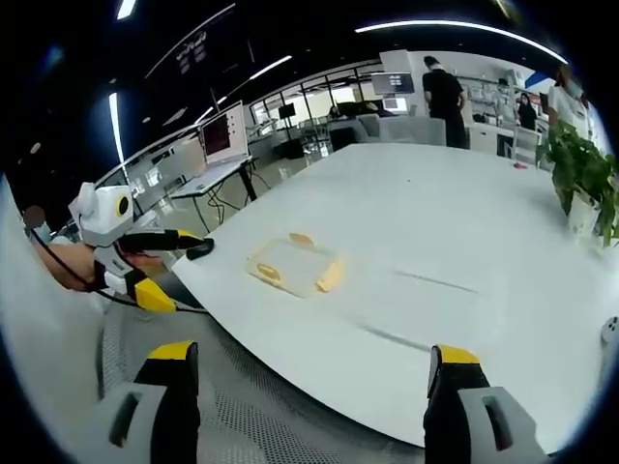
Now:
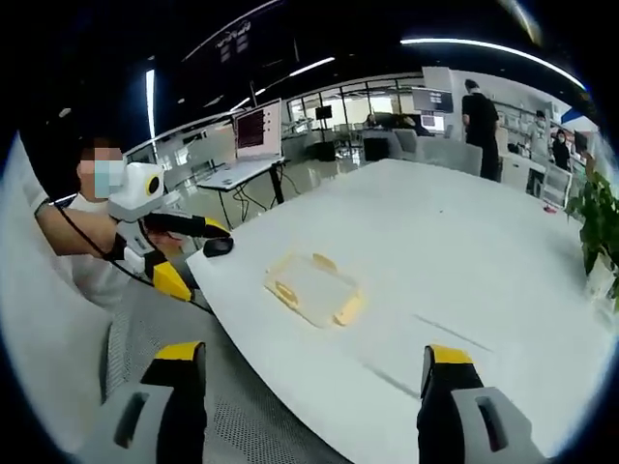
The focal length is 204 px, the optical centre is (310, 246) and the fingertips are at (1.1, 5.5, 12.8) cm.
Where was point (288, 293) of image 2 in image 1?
[270, 271]
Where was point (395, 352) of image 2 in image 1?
[381, 307]
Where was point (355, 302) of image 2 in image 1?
[336, 269]
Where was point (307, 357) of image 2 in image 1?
[295, 326]
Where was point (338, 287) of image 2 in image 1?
[318, 259]
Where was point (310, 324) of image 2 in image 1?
[294, 296]
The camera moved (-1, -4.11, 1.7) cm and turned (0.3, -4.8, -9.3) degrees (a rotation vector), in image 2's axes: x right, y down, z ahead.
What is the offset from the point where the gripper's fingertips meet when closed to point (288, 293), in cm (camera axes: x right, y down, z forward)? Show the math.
Same point in image 1: (270, 271)
Lens distortion: small
With the camera's turn undone = (270, 271) rotated by (-0.3, 4.8, 9.3) degrees = (284, 266)
Parallax in y = 266 - 293 = -27 px
Pixels from centre = 266 - 246 = 20 px
Depth = (focal length * move down - pixels from centre * move ahead) / parallax = (204 * (-4.11) - 20 * 1.7) / (-27) = (-838.44 - 34) / (-27) = -872.44 / (-27) = 32.3 cm
Right of the camera ≈ -3.6 cm
Down from the camera ≈ 7.6 cm
From the fingertips = (right, down, depth) - fingertips = (-3.6, 7.6, 32.3) - (1.1, 5.5, 12.8) = (-4.7, 2.1, 19.5) cm
Would the fingertips close on that exact spot? no
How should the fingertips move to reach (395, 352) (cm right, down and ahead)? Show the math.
Same point in image 1: (381, 307)
Lens distortion: too large to triangulate
Depth by eye ≈ 22.9 cm
Right of the camera ≈ 11.2 cm
Down from the camera ≈ 14.1 cm
From the fingertips = (right, down, depth) - fingertips = (11.2, 14.1, 22.9) - (1.1, 5.5, 12.8) = (10.1, 8.6, 10.1) cm
Would the fingertips close on that exact spot? no
